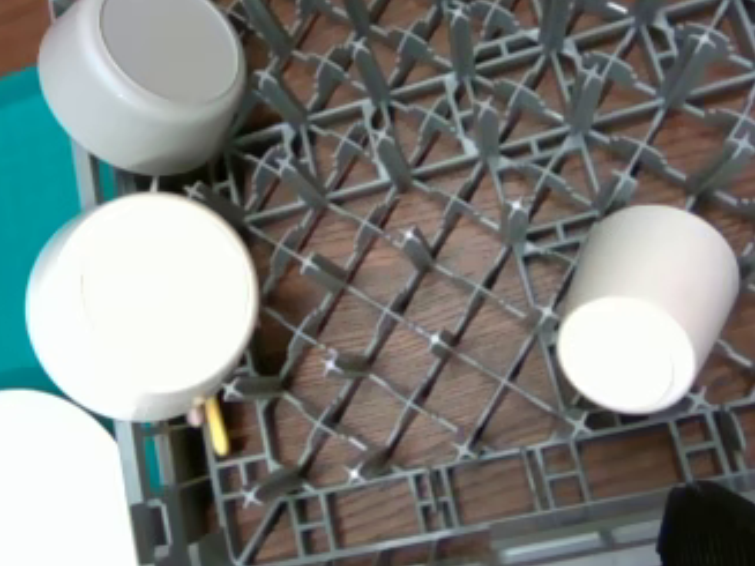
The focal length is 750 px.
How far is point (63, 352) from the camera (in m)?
0.351
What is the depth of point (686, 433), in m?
0.395
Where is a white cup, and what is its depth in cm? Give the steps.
Location: (652, 294)
Endpoints: (573, 273), (711, 342)
Size in pixels = sqrt((711 - 573)^2 + (342 - 273)^2) = 154 px
True size ≈ 6.4 cm
Depth = focal length * true size / size in pixels = 750 * 6.4 / 154 = 31.2 cm
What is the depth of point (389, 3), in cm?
48.4
